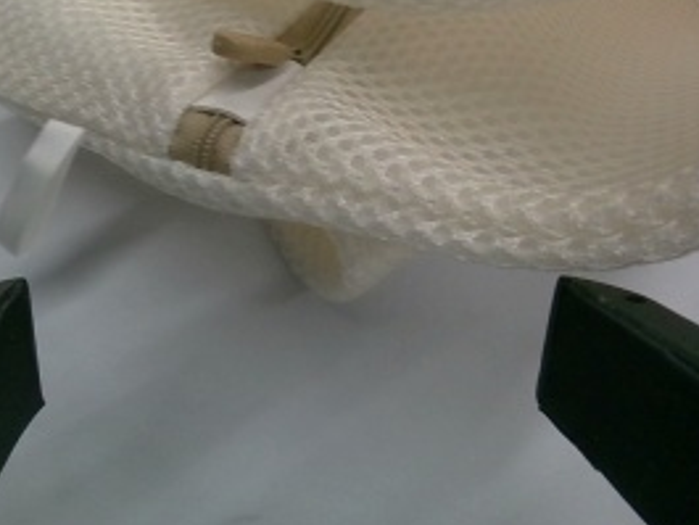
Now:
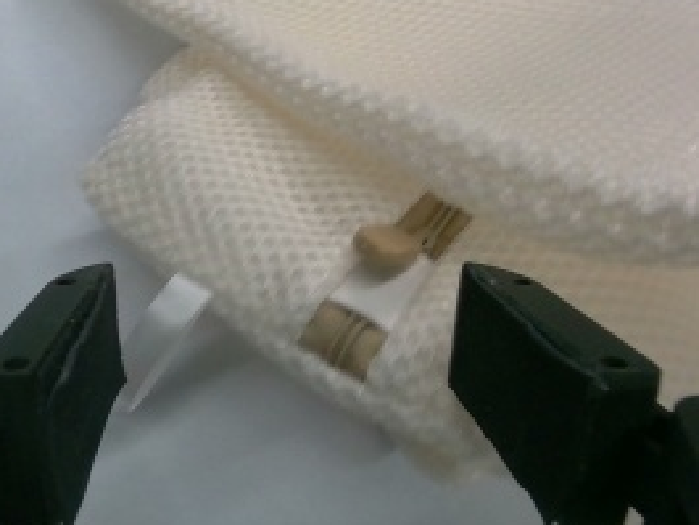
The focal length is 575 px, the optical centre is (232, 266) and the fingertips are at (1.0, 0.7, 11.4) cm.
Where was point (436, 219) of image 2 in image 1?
[313, 36]
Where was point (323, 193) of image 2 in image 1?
[192, 21]
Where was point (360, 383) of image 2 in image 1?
[227, 175]
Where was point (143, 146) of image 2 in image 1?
[8, 1]
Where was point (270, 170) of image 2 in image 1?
[138, 8]
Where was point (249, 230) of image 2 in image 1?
[112, 57]
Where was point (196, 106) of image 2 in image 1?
out of view
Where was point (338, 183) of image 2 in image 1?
[209, 10]
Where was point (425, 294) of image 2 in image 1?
[295, 89]
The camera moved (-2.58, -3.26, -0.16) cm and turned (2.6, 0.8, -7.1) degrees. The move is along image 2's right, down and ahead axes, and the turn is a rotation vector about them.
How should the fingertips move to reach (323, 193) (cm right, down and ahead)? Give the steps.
In image 1: (192, 21)
Lens distortion: small
With the camera's turn undone = (192, 21) rotated by (-2.6, -0.8, 7.1) degrees = (213, 48)
Disparity in y = 48 - 193 = -145 px
Pixels from centre = 48 - 266 = -218 px
Depth = (focal length · move down - pixels from centre · move ahead) / disparity = (575 · (-3.26) - (-218) · (-0.16)) / (-145) = (-1874.5 - 34.88) / (-145) = -1909.38 / (-145) = 13.2 cm
Right of the camera = (x - centre x) · depth / focal length = (323 - 232) · 13.2 / 575 = 2.1 cm
Down from the camera = (y - centre y) · depth / focal length = (193 - 266) · 13.2 / 575 = -1.7 cm
From the fingertips = (right, down, depth) - fingertips = (2.1, -1.7, 13.2) - (1.0, 0.7, 11.4) = (1.1, -2.4, 1.8) cm
Between the fingers? no
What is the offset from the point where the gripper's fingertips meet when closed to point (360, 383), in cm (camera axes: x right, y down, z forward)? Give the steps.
In image 1: (227, 175)
Lens distortion: small
With the camera's turn undone = (227, 175) rotated by (-2.6, -0.8, 7.1) degrees = (229, 201)
Disparity in y = 201 - 383 = -182 px
Pixels from centre = 201 - 266 = -65 px
Depth = (focal length · move down - pixels from centre · move ahead) / disparity = (575 · (-3.26) - (-65) · (-0.16)) / (-182) = (-1874.5 - 10.4) / (-182) = -1884.9 / (-182) = 10.4 cm
Right of the camera = (x - centre x) · depth / focal length = (360 - 232) · 10.4 / 575 = 2.3 cm
Down from the camera = (y - centre y) · depth / focal length = (383 - 266) · 10.4 / 575 = 2.1 cm
From the fingertips = (right, down, depth) - fingertips = (2.3, 2.1, 10.4) - (1.0, 0.7, 11.4) = (1.3, 1.4, -1.0) cm
Between the fingers? yes
